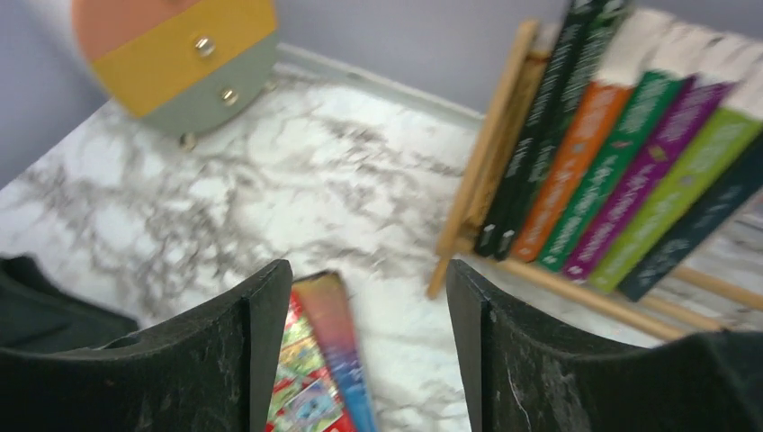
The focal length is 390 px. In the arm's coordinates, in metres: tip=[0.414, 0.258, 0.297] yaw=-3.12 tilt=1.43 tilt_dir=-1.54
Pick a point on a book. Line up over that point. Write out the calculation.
Book: pixel (644, 26)
Going straight down, the gripper lands at: (388, 384)
Gap right in the image ≈ 0.202 m
Gap up in the image ≈ 0.209 m
Image right, in the arm's axes = (cos(yaw), sin(yaw)) = (cos(-3.12), sin(-3.12)) = (-1.000, -0.022)
Image up, in the arm's axes = (-sin(yaw), cos(yaw)) = (0.022, -1.000)
Move = gap right × image right + gap up × image up = 0.202 × (-1.000, -0.022) + 0.209 × (0.022, -1.000) = (-0.197, -0.213) m
New position = tip + move = (0.414, 0.258) + (-0.197, -0.213) = (0.217, 0.045) m
Distance to move = √((-0.197)² + (-0.213)²) = 0.290 m
Lined up before moving (within 0.02 m)? 0.290 ≥ 0.02, so no
